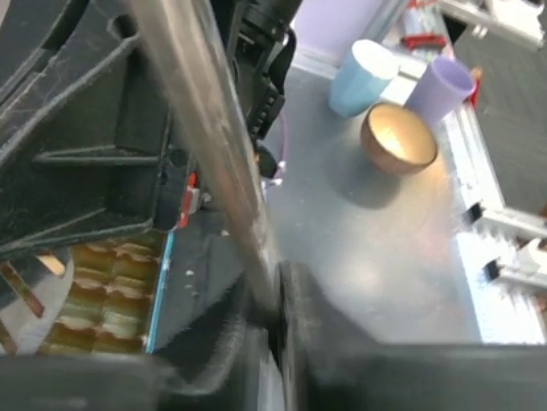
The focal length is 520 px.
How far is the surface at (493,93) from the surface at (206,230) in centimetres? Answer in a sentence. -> The actual distance between the surface at (493,93) and the surface at (206,230) is close to 285.2 centimeters.
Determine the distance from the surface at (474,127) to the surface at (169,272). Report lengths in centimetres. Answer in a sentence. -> The real-world distance between the surface at (474,127) and the surface at (169,272) is approximately 73.6 centimeters.
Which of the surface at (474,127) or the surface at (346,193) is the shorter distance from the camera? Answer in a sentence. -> Weighing the surface at (474,127) against the surface at (346,193) for camera distance, the nearer is the surface at (346,193).
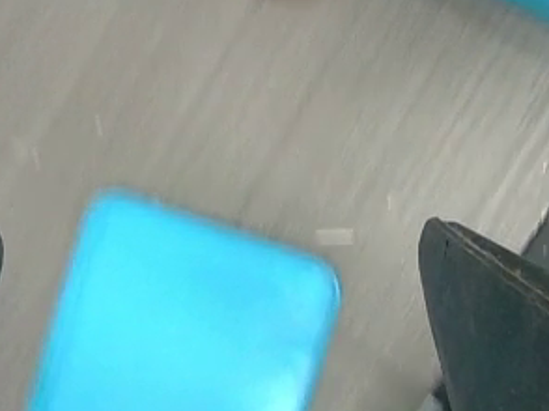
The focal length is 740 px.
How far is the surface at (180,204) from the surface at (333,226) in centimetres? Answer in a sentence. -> The actual distance between the surface at (180,204) and the surface at (333,226) is close to 10.6 centimeters.
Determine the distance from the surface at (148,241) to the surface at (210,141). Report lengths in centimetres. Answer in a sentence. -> The real-world distance between the surface at (148,241) and the surface at (210,141) is approximately 8.2 centimeters.
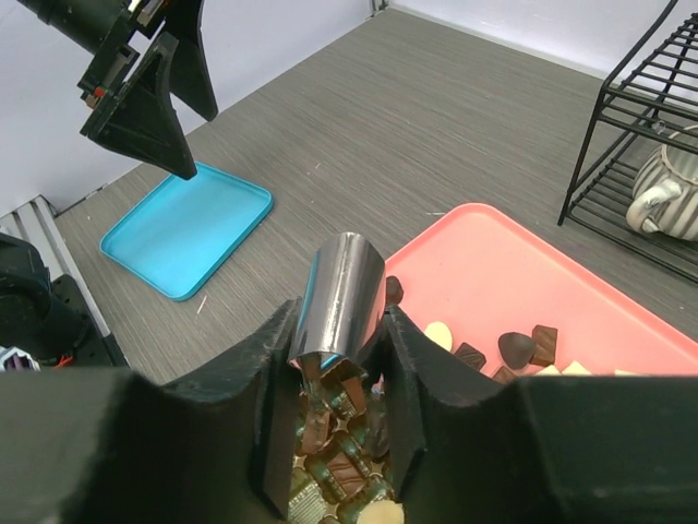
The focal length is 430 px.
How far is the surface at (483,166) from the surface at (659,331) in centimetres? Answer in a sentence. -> The actual distance between the surface at (483,166) and the surface at (659,331) is close to 26.2 centimeters.
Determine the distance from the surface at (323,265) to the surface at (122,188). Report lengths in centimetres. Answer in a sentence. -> The real-world distance between the surface at (323,265) and the surface at (122,188) is approximately 64.6 centimeters.
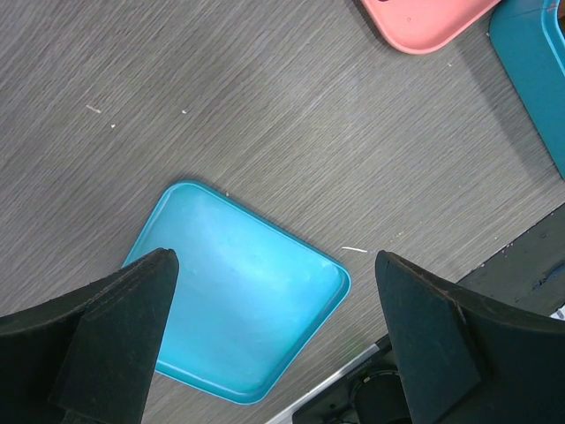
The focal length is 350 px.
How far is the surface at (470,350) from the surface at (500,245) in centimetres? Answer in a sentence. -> The actual distance between the surface at (470,350) and the surface at (500,245) is close to 29.9 centimeters.
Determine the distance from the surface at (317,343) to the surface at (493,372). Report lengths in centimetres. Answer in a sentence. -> The real-world distance between the surface at (317,343) and the surface at (493,372) is approximately 29.8 centimeters.
